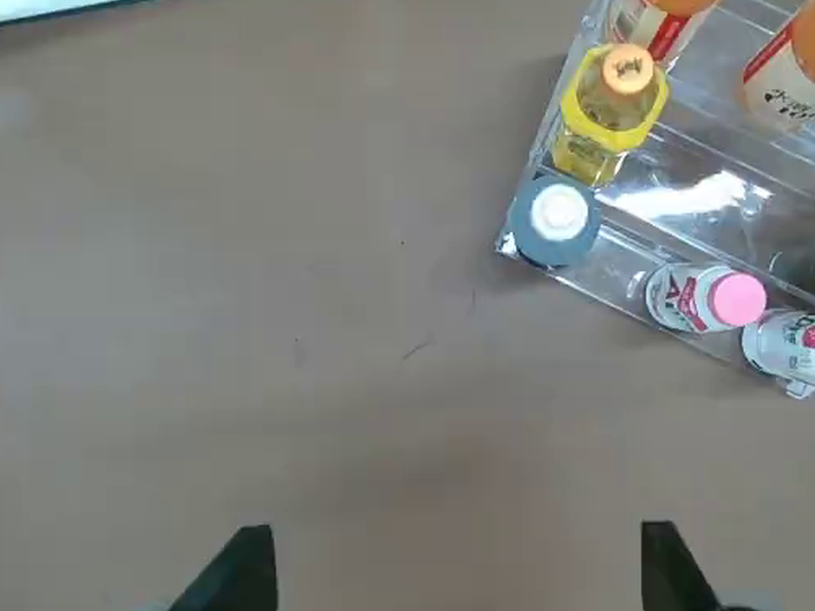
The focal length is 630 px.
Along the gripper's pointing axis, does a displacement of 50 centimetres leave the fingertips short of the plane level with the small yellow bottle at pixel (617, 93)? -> Nope
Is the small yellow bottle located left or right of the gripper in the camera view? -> right
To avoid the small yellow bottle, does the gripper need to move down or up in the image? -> down
